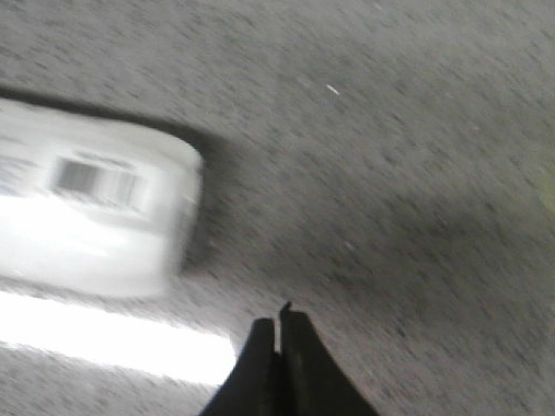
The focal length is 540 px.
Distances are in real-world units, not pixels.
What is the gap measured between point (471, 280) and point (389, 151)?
0.256ft

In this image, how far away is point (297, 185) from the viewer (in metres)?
0.276

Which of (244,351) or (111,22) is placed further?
(111,22)

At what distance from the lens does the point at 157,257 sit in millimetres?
216

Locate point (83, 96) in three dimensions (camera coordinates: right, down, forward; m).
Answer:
(-0.098, -0.056, 0.273)

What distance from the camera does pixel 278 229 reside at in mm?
274

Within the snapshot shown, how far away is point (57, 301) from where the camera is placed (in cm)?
26.7

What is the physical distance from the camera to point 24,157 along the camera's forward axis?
21.5 centimetres

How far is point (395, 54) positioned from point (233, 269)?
0.139 meters

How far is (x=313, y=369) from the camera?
8.9 centimetres

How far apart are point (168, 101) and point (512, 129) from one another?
0.178m

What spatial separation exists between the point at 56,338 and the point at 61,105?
116 mm

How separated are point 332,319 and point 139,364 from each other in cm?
9.8

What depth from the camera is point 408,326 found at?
27.5 cm

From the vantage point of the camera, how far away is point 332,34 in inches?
11.06

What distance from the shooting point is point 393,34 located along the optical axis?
283 mm

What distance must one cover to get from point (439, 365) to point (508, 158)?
0.367ft

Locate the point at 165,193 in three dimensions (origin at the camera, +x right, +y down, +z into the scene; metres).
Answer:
(-0.046, -0.006, 0.221)

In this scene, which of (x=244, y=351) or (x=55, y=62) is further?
(x=55, y=62)

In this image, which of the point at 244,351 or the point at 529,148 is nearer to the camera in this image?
the point at 244,351

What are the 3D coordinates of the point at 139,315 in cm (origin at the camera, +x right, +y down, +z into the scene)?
(-6.9, 5.4, 26.8)
